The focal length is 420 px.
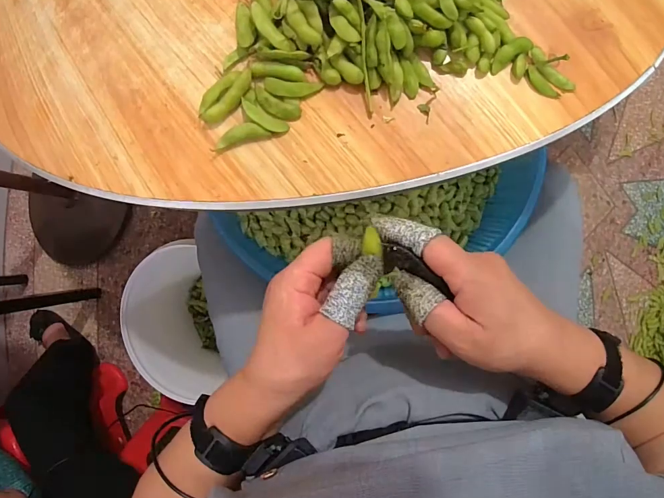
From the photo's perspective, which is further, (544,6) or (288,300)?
(544,6)

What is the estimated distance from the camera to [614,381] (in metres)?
0.232

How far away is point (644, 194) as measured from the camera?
97.8 centimetres

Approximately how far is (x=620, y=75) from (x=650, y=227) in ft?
3.298

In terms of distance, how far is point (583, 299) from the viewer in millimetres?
1020

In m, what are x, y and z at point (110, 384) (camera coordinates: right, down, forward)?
(-0.652, 0.401, 1.044)

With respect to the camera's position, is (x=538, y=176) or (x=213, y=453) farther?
(x=538, y=176)

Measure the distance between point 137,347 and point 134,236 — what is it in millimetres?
462

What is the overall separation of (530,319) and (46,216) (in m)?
1.356

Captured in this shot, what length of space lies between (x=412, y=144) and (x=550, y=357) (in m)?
0.180

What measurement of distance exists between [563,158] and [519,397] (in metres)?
0.948

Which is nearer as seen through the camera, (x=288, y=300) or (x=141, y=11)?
(x=288, y=300)

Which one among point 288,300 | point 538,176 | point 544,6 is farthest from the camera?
point 538,176

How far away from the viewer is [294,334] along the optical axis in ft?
0.811

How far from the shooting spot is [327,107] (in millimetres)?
300

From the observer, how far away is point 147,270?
73.5 cm

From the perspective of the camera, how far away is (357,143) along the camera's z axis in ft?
0.984

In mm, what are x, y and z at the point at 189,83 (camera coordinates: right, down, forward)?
(-119, -136, 309)

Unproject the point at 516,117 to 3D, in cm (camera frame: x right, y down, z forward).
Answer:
(14.4, -10.3, 29.1)

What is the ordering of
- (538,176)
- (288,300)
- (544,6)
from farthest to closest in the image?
(538,176) → (544,6) → (288,300)

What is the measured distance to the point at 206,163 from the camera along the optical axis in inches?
12.08

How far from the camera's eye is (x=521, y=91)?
289mm

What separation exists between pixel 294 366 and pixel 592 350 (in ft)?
0.656
